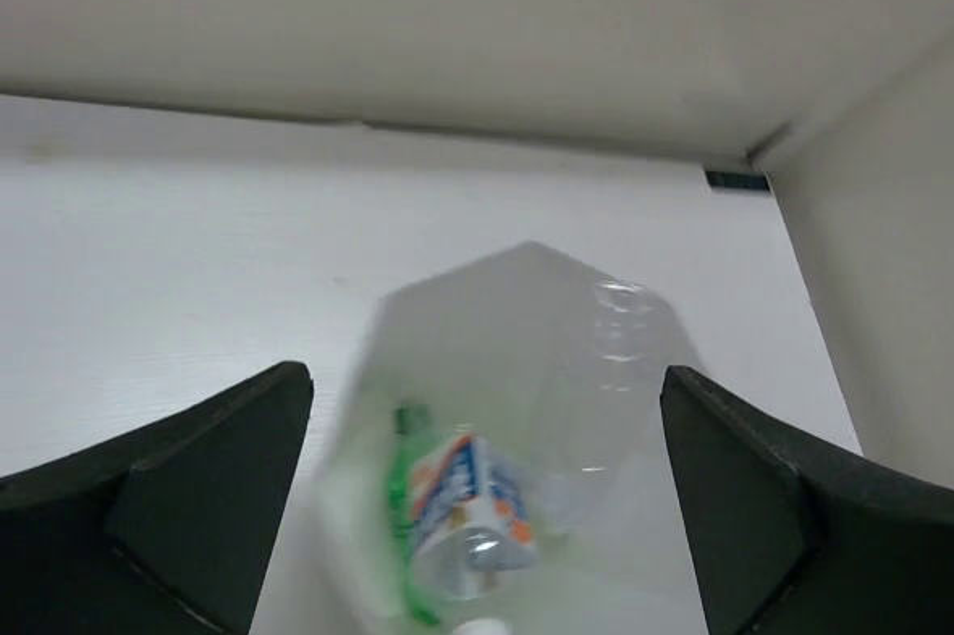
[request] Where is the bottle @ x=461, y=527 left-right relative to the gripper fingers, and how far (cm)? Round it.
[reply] left 2
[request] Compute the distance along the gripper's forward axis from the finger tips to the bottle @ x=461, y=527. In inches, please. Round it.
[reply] 2
